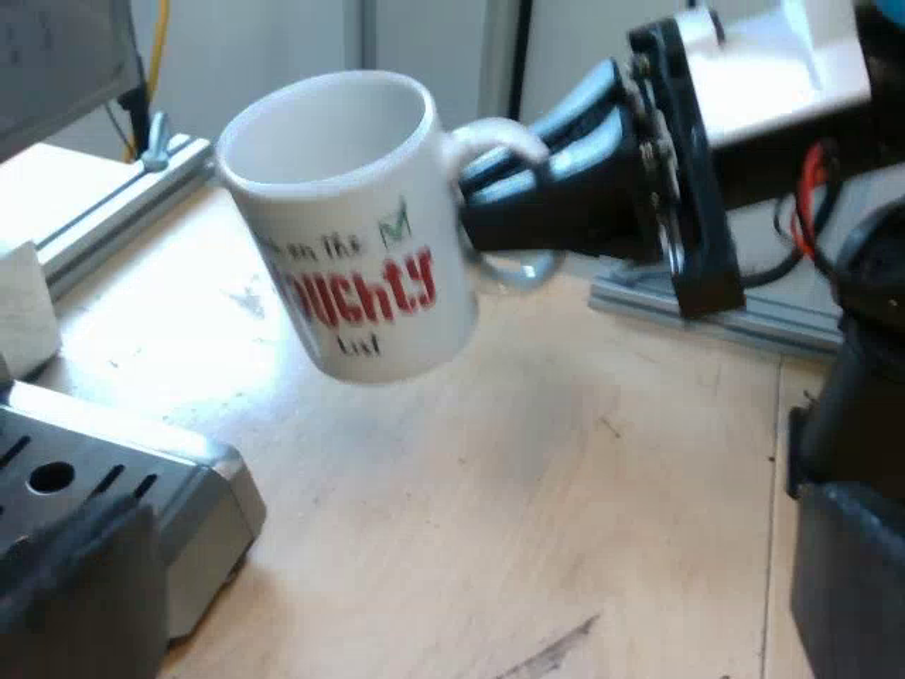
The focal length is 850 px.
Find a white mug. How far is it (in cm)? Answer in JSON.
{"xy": [354, 227], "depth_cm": 29.3}
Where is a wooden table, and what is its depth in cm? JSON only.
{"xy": [538, 481], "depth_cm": 47.2}
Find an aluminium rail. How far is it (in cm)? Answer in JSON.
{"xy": [777, 327], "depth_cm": 57.8}
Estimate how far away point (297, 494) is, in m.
0.450
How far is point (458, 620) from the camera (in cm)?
39.9
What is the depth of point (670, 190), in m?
0.287
